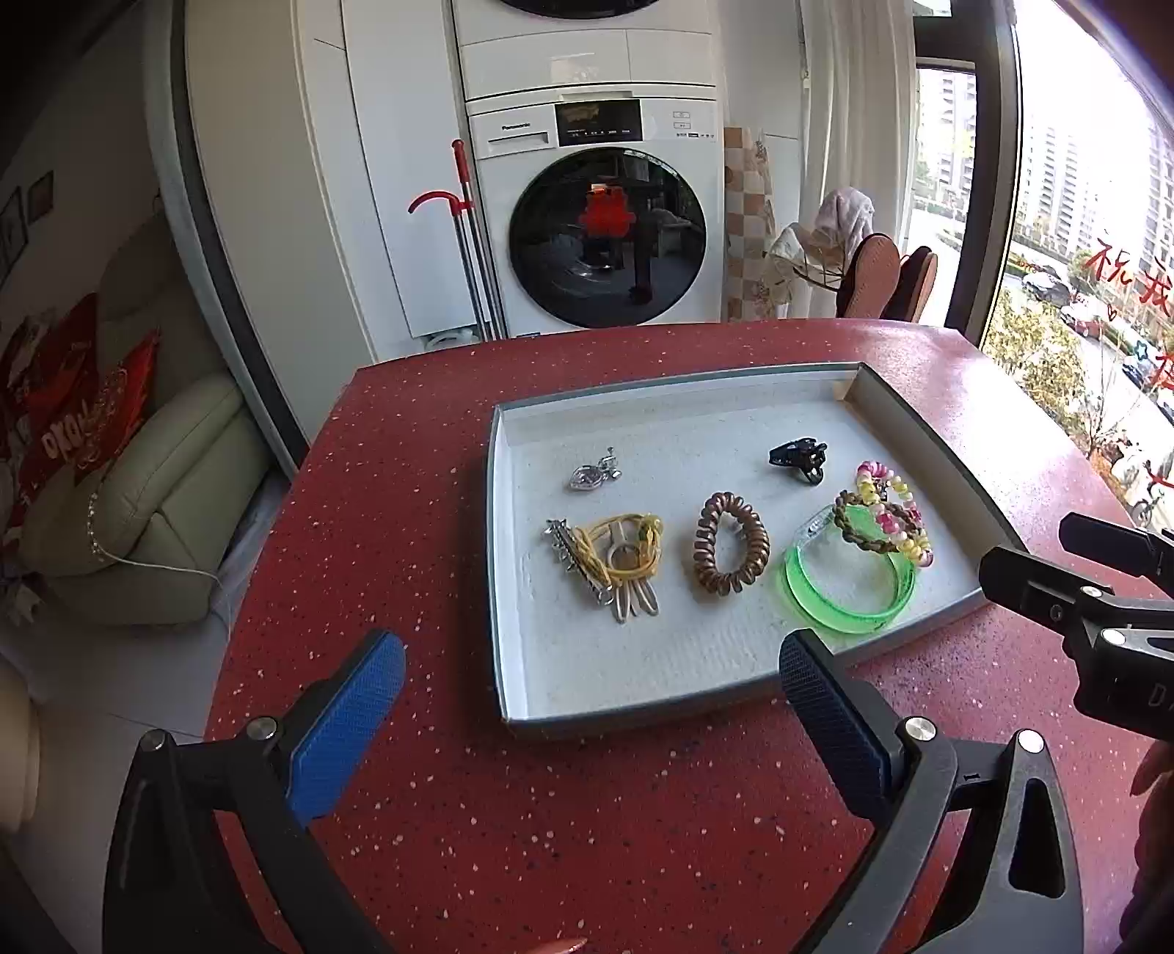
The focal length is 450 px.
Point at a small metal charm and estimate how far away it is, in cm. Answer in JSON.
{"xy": [593, 475], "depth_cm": 27.9}
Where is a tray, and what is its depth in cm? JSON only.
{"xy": [687, 439], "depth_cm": 30.2}
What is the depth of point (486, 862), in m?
0.139
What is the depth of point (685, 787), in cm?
15.8
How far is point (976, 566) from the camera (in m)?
0.203
